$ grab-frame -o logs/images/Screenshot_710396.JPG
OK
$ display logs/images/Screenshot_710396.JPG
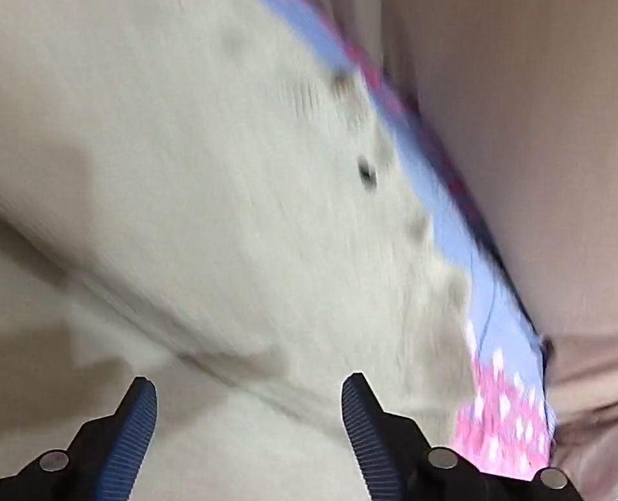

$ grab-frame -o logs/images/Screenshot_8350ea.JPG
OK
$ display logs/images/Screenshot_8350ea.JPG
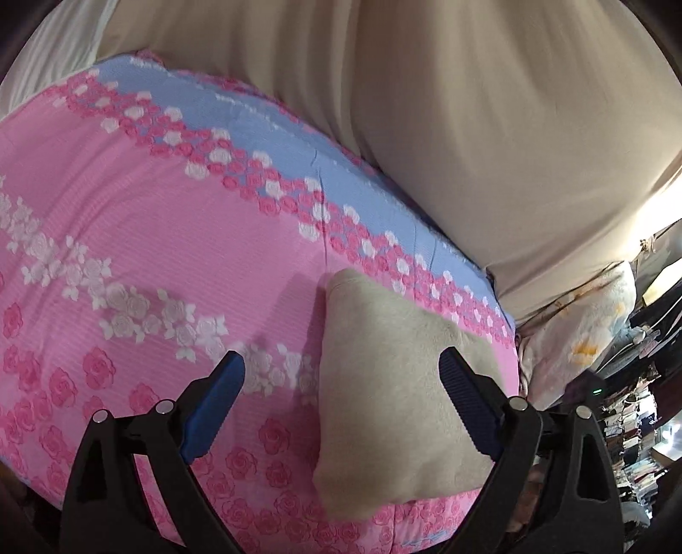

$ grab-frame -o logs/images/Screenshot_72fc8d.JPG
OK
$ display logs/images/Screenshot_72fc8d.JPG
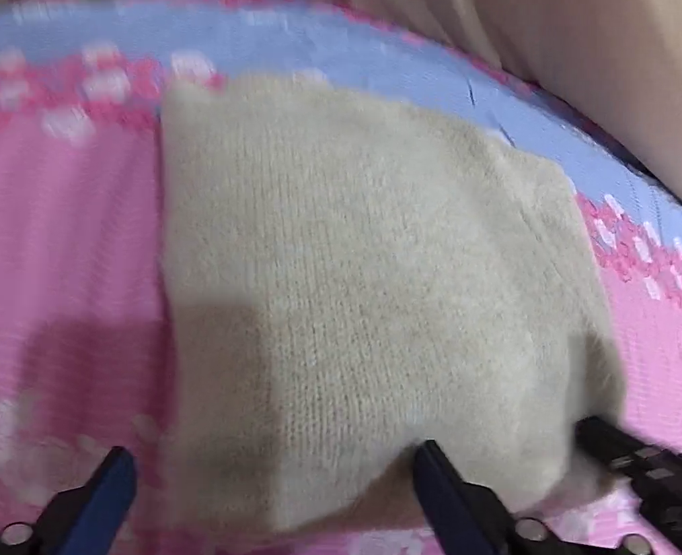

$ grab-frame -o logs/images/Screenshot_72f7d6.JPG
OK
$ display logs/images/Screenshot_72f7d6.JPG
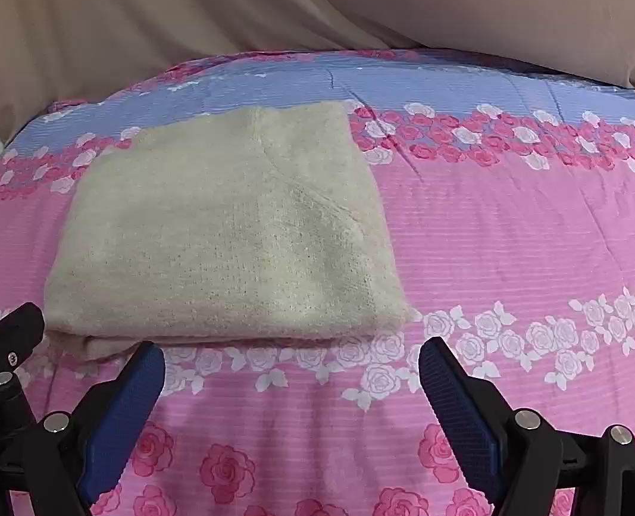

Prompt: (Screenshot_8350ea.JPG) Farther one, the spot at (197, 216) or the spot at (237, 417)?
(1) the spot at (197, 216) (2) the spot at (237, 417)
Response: 1

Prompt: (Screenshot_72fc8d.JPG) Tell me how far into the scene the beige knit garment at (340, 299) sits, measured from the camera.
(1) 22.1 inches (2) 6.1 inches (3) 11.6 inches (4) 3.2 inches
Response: 2

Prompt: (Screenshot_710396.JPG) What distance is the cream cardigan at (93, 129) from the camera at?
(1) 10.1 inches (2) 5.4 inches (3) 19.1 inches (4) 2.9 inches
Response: 2

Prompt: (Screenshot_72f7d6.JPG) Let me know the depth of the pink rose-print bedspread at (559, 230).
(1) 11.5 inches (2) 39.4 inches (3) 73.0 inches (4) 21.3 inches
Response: 1

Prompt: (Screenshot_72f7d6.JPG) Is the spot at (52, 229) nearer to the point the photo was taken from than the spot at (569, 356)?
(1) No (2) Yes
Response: 1

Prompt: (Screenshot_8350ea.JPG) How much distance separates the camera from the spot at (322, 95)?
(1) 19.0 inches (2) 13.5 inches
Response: 1

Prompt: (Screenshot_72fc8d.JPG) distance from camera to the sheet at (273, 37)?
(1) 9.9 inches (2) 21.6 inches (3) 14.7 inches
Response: 3

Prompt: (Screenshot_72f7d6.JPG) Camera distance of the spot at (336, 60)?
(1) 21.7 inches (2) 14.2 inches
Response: 1

